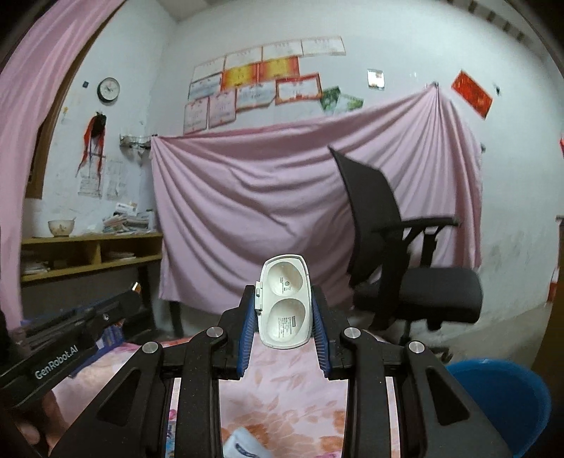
> Which one is less deep in the scene, pixel x=153, y=111 or the floral cloth located at x=282, y=387?
floral cloth located at x=282, y=387
> Pixel x=225, y=169 or the white plastic two-hollow case located at x=284, y=306, farther from camera?
pixel x=225, y=169
> How far is pixel x=388, y=149 located from the floral cloth located at x=282, y=387 (mm)? A rough figure will do.
1113
> What is the true 3D distance from the white plastic two-hollow case located at x=284, y=306 to pixel x=346, y=390 (mm)? A rough figure will do.
180
> Checking: how far is pixel x=244, y=208 from my camera right now (mm)? A rough figure will do.
1096
